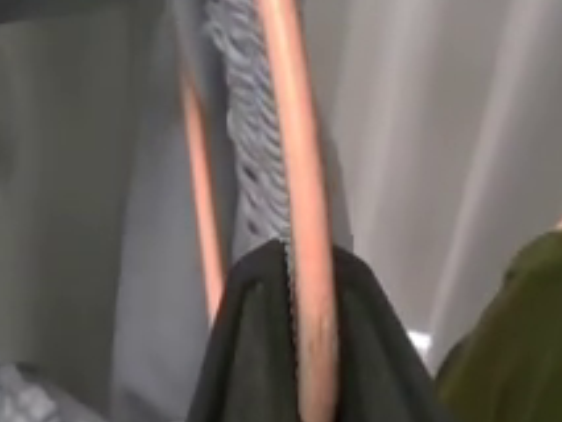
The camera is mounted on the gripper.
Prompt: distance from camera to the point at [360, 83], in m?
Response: Close to 1.35 m.

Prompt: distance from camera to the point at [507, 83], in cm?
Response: It's about 118 cm away.

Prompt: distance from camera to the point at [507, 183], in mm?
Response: Depth: 1239 mm.

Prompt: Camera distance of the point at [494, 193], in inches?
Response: That's 49 in.

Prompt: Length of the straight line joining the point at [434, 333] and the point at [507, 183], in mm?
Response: My estimate is 340 mm.

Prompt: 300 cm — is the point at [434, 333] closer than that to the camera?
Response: Yes

